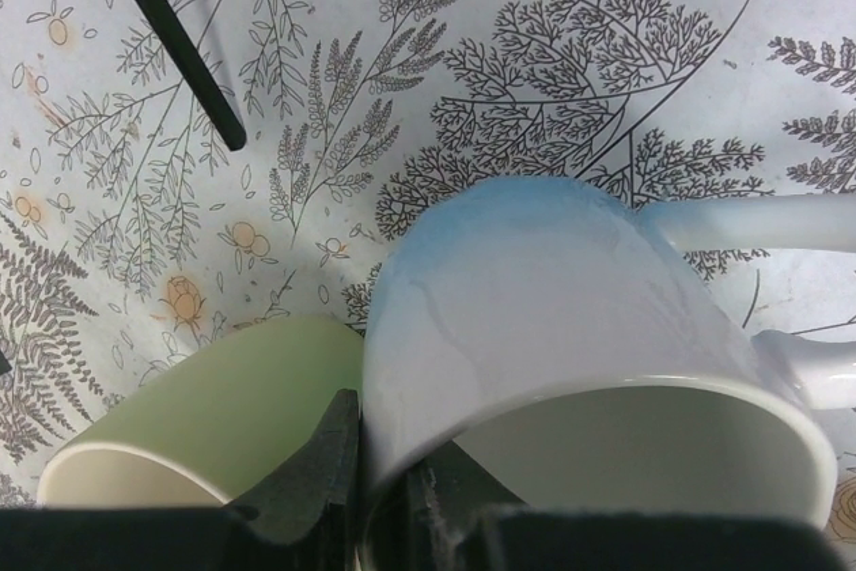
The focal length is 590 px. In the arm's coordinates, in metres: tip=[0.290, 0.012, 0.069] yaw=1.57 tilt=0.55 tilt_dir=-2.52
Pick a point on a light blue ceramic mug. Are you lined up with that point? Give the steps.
Light blue ceramic mug: at (559, 352)
Spot straight below the gripper: (448, 307)
Offset right in the image ~ 0.042 m
Offset up in the image ~ 0.038 m (measured in the arm's xy plane; from this camera angle, the point appears below the landing spot)
Image right, in the arm's axes = (cos(yaw), sin(yaw)) = (cos(1.57), sin(1.57)) = (0.001, 1.000)
Image up, in the arm's axes = (-sin(yaw), cos(yaw)) = (-1.000, 0.001)
Move = offset right * image right + offset up * image up = 0.042 * (0.001, 1.000) + 0.038 * (-1.000, 0.001) = (-0.038, 0.042) m
Target = tip + move = (0.290, 0.012) + (-0.038, 0.042) = (0.252, 0.054) m
Length of the move = sqrt((-0.038)**2 + 0.042**2) = 0.057 m
Lined up (within 0.02 m)? 0.057 >= 0.02, so no
